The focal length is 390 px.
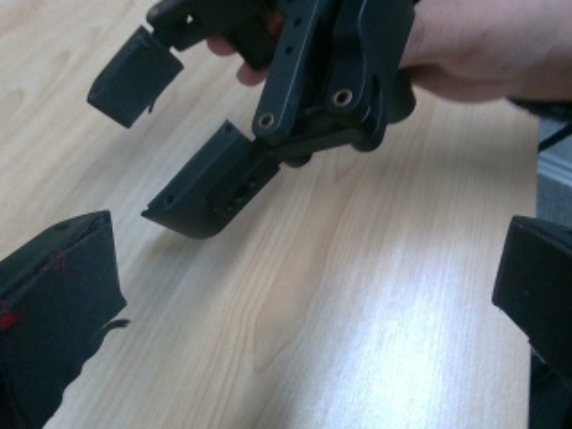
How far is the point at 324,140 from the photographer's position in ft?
0.38

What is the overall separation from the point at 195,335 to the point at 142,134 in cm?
13.4

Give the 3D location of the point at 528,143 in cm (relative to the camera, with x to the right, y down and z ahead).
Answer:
(17.5, -5.1, 28.6)

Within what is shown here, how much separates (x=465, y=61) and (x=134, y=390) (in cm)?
20.1

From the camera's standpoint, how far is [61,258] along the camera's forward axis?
0.07 meters

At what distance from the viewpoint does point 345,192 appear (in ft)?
0.79

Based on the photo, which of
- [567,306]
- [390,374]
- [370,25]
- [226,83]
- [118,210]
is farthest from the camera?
[226,83]

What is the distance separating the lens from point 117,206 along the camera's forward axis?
0.703 ft

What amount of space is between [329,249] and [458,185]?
103 mm

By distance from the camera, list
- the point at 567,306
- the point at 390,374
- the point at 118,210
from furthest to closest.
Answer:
the point at 118,210 → the point at 390,374 → the point at 567,306

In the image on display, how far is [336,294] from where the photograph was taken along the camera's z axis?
0.20 m

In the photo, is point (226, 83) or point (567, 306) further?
point (226, 83)

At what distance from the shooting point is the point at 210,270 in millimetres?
201

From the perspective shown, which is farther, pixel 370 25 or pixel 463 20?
pixel 463 20

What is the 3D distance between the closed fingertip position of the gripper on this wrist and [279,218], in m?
0.11

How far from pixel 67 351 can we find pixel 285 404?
0.12 m

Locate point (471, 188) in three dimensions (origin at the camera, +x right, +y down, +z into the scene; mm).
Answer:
(120, -17, 256)

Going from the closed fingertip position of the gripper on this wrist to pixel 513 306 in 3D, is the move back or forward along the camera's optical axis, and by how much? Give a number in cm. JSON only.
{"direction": "back", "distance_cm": 2.5}

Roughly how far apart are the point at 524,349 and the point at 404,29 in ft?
0.56

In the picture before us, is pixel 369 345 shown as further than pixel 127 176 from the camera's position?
No

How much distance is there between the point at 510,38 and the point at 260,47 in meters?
0.11

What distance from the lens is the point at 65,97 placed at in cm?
25.3

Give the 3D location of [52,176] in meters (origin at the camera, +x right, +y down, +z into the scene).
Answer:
(-0.136, -0.022, 0.219)

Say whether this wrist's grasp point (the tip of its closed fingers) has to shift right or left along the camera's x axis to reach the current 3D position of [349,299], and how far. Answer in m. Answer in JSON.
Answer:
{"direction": "right", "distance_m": 0.027}

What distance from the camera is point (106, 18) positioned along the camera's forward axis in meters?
0.31

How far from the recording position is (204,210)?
0.12 m

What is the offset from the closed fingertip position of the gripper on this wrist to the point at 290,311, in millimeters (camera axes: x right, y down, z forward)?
(-3, 43, 82)
